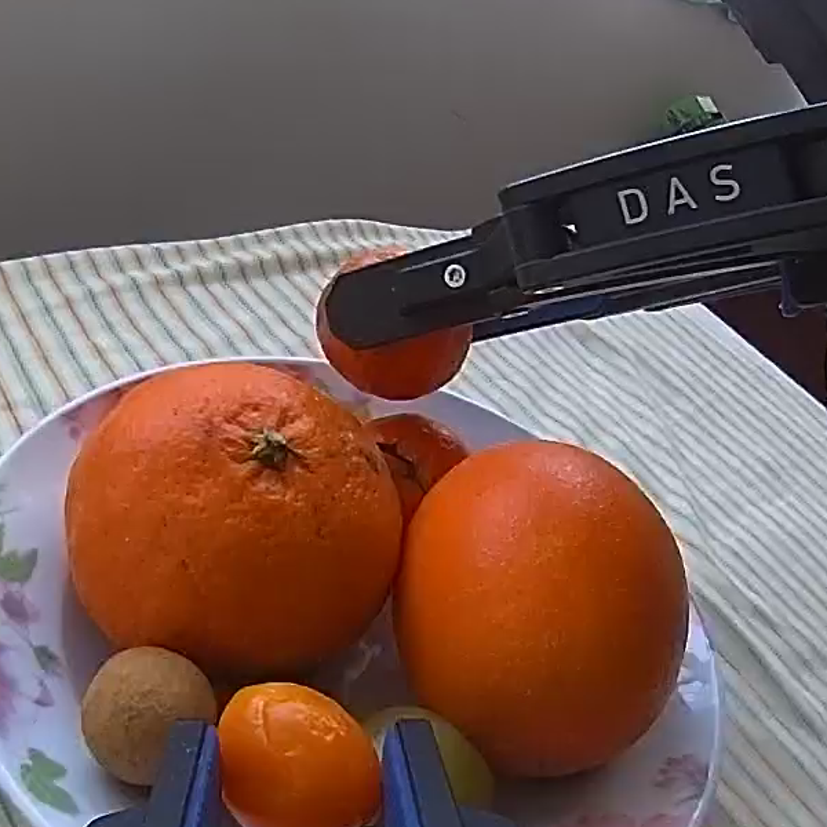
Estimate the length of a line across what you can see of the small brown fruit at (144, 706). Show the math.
Real span ≈ 2.4 cm
Edge pixels: (95, 755), (189, 662)
Apparent span = sqrt((189 - 95)^2 + (755 - 662)^2) = 132 px
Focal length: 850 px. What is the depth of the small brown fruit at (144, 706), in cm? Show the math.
Distance = focal length * real span / apparent span = 850 * 2.4 / 132 = 15.5 cm
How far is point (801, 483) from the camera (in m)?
0.316
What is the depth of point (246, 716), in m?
0.121
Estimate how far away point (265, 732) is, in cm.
11.8
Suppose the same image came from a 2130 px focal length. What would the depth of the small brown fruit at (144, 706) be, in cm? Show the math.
Distance = focal length * real span / apparent span = 2130 * 2.4 / 132 = 38.7 cm
